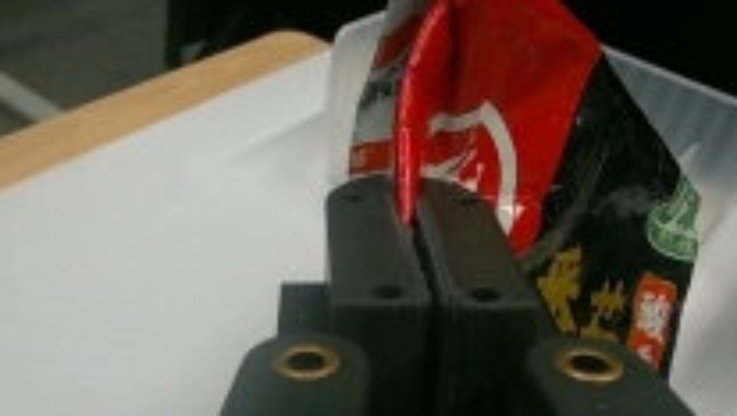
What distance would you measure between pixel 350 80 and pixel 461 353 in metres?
0.401

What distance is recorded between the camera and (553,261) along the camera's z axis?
15.7cm

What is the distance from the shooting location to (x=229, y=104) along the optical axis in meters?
0.556

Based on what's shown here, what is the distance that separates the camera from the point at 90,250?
1.334 feet

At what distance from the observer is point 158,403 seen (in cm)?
33.1

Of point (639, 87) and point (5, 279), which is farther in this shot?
point (639, 87)

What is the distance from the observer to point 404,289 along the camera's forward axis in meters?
0.088

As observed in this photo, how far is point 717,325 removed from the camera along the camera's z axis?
430 millimetres

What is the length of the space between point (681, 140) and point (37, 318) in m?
0.369

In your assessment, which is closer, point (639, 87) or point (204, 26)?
point (639, 87)

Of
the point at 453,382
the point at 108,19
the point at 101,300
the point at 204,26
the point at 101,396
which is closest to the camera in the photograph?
the point at 453,382

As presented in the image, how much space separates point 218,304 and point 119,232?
3.07 inches

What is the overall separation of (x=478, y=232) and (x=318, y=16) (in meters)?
1.333

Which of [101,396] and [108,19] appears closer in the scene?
[101,396]

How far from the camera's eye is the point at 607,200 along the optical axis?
0.523 feet

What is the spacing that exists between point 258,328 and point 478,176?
0.252m

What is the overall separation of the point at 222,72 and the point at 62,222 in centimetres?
22.9

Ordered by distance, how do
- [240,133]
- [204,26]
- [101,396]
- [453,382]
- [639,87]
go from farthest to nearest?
[204,26] → [240,133] → [639,87] → [101,396] → [453,382]

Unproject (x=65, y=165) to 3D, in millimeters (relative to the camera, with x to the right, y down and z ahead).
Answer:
(-183, -25, 465)

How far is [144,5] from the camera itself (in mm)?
2302

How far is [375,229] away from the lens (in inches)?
4.14

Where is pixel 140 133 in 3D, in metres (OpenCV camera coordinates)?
(-0.149, -0.048, 0.505)

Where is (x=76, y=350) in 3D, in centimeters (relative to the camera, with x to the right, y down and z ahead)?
(-13.5, 6.6, 34.9)
